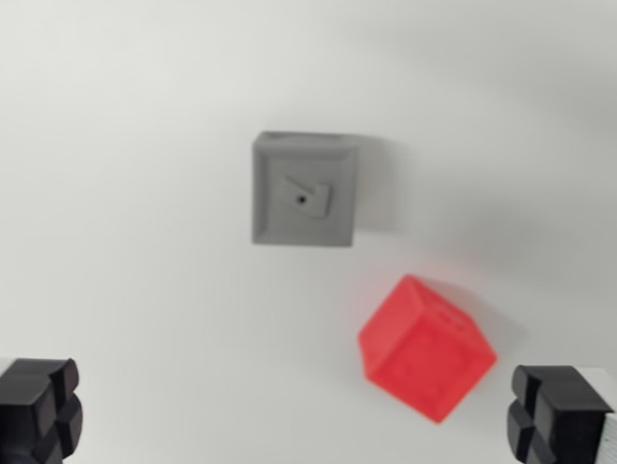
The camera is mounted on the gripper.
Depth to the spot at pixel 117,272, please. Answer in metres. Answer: The spot at pixel 117,272 sits about 0.351 metres away.
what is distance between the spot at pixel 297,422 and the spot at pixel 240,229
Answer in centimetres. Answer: Estimated: 14.5 centimetres.
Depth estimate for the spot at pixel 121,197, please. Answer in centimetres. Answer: The camera is 33.7 centimetres from the spot at pixel 121,197.
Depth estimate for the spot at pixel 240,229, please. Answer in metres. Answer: I'd estimate 0.343 metres.
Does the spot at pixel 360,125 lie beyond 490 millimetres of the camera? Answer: No
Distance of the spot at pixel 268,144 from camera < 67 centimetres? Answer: Yes
